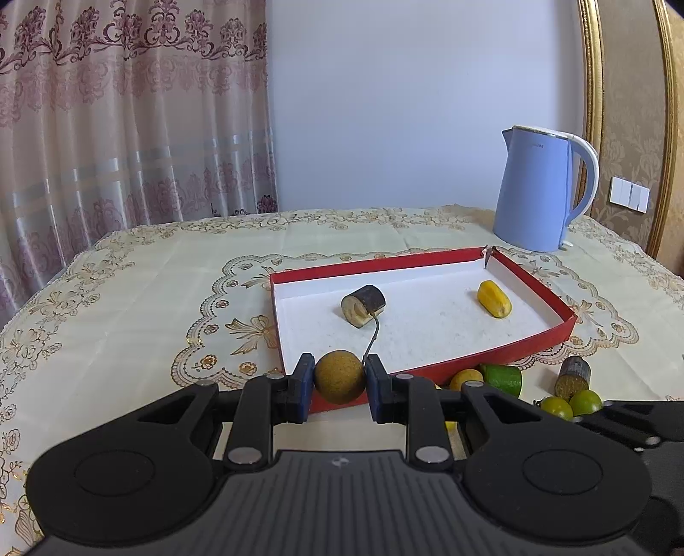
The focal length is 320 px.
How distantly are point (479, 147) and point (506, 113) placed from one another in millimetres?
190

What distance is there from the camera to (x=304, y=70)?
111.5 cm

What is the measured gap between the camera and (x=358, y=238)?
22.16 inches

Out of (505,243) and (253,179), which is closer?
(505,243)

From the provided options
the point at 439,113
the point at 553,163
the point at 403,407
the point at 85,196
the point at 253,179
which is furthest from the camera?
the point at 253,179

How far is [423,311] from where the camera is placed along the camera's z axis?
365mm

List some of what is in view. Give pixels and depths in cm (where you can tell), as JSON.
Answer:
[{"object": "red tray", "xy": [426, 371]}, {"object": "small round brown fruit", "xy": [339, 377], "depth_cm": 12.8}, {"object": "worktop", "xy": [128, 278], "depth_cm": 45.1}]

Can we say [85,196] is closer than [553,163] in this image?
No

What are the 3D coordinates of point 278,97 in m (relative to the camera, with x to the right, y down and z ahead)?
(-0.265, -0.805, 1.197)

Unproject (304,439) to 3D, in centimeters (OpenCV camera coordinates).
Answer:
(-2.7, 11.7, 22.2)

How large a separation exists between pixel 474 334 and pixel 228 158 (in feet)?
3.85

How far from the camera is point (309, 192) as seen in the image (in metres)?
1.39

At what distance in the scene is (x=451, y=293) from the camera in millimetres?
397

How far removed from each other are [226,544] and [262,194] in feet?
4.86

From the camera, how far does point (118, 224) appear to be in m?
0.76

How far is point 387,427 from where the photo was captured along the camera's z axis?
0.760 ft

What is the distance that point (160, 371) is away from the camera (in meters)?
0.28

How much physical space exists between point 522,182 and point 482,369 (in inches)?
16.73
